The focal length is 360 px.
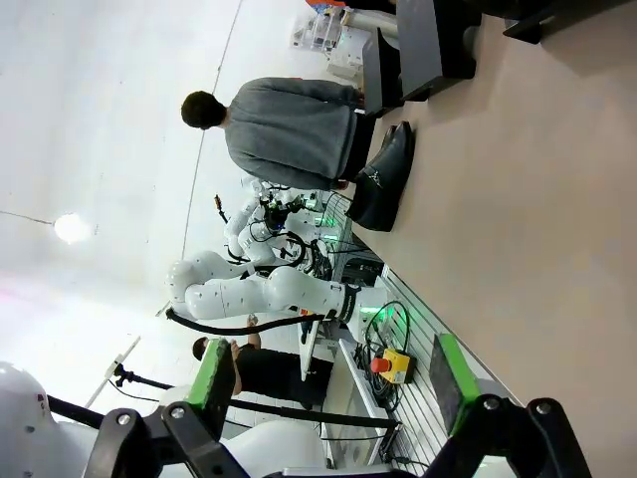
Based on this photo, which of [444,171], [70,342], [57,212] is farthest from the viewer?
[57,212]

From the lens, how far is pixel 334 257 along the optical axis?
218.6 centimetres

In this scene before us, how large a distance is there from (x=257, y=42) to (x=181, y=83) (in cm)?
132.0

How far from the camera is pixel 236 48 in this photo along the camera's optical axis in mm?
4840

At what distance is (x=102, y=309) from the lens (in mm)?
4110

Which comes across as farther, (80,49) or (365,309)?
(80,49)

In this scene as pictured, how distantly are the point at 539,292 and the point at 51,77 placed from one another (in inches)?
249.67

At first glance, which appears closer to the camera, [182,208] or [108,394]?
[108,394]

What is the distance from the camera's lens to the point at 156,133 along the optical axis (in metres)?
4.764

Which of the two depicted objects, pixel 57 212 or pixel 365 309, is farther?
pixel 57 212

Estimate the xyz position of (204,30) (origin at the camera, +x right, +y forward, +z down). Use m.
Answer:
(-1.756, 4.628, -3.299)

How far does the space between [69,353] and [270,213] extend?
11.063 ft

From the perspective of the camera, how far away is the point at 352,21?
3809mm

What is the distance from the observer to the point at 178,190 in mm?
5017

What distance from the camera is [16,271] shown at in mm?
4036

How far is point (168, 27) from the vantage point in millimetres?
4469

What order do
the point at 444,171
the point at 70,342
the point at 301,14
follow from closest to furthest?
the point at 444,171, the point at 70,342, the point at 301,14

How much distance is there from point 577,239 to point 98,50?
20.123 ft

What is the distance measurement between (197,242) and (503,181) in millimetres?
5244

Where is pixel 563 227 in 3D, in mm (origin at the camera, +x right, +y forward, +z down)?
(250, 309, -19)

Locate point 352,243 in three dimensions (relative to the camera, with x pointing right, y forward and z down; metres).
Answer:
(0.203, 2.176, -0.017)

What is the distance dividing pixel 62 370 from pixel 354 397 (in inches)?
134.95

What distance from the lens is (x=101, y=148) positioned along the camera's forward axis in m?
4.555
